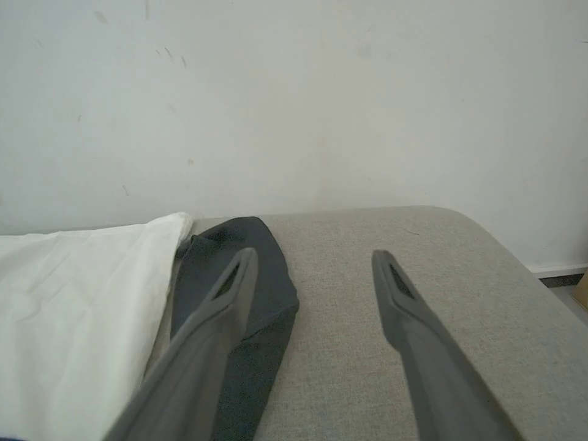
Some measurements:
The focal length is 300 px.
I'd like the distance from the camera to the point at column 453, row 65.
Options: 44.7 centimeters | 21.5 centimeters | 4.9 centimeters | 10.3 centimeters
44.7 centimeters
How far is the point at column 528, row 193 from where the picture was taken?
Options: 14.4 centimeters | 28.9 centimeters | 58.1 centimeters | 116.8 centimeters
58.1 centimeters
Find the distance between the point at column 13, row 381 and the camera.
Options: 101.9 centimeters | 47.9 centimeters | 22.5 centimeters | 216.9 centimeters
22.5 centimeters
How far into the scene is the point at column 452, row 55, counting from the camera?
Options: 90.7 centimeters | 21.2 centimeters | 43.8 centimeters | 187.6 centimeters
43.8 centimeters
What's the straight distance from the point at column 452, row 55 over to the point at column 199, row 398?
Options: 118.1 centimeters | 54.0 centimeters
54.0 centimeters
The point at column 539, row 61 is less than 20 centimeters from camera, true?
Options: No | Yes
No
